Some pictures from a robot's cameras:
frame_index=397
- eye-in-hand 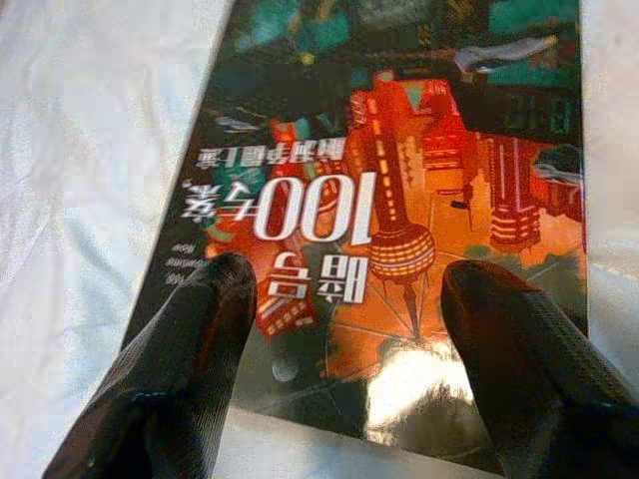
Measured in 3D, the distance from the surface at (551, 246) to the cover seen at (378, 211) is 49 mm.
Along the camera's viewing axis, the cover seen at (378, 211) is 128 mm out.
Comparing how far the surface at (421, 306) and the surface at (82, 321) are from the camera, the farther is the surface at (82, 321).
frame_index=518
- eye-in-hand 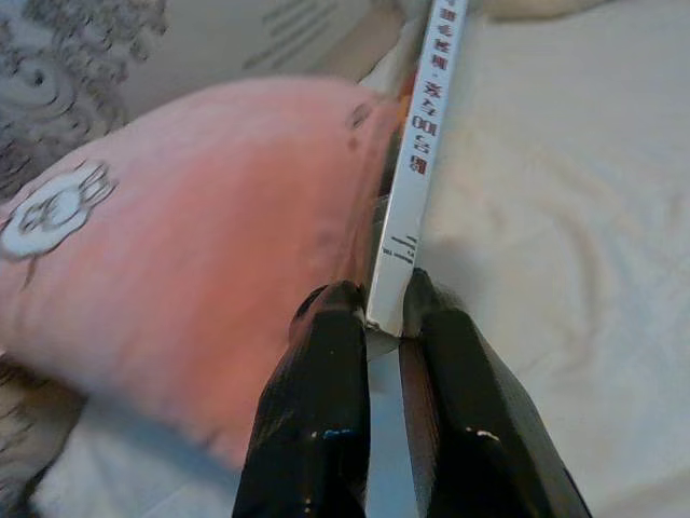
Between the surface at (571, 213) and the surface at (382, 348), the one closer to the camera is the surface at (382, 348).
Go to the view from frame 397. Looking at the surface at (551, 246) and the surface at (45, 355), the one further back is the surface at (45, 355).
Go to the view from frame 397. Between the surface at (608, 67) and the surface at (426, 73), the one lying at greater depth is the surface at (426, 73).
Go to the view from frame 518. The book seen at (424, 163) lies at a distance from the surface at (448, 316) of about 41 mm.
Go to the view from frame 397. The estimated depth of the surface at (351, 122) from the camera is 145 mm.
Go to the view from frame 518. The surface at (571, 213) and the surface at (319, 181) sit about 246 mm from each other.
